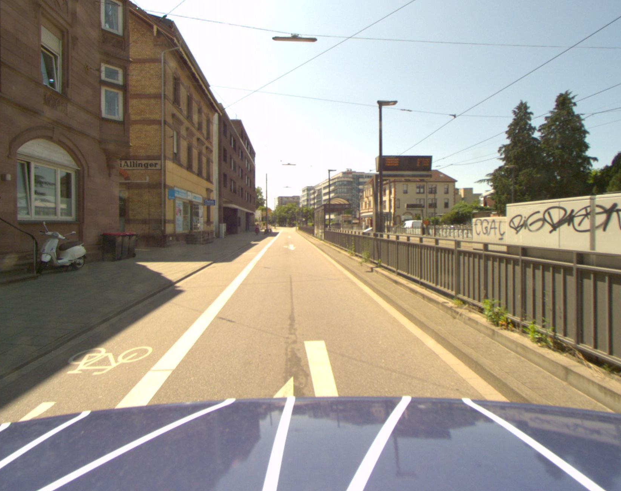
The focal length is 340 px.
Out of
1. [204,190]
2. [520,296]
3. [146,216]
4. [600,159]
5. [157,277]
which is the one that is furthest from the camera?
[600,159]

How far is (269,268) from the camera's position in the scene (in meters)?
12.5

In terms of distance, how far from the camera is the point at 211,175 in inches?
1230

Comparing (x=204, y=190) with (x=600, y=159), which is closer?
(x=204, y=190)

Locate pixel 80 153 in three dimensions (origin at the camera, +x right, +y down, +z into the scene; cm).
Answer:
(-791, -314, 1109)

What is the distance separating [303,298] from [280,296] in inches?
22.5

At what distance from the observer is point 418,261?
22.1 feet

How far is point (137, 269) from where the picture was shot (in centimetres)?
1132

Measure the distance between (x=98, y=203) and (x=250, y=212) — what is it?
52.0 m

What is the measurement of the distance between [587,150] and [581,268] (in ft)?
163

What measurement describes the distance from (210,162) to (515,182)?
34632mm

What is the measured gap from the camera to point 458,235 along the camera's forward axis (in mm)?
28288

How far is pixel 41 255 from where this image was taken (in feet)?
28.4

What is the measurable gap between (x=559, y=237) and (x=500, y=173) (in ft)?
150

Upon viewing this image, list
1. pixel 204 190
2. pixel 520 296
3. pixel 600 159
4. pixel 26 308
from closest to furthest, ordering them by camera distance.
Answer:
pixel 520 296, pixel 26 308, pixel 204 190, pixel 600 159

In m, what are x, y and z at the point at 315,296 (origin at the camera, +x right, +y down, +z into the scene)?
(0.07, 1.11, 7.60)

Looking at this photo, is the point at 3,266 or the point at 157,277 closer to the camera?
the point at 3,266

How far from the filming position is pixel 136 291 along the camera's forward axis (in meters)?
8.03

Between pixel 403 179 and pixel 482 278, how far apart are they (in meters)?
6.38

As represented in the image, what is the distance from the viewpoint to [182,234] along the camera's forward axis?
22.3 meters

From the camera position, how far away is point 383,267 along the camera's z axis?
9.17m

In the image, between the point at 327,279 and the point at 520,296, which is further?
the point at 327,279

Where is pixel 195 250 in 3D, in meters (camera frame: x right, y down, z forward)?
(-6.94, 0.24, 19.96)
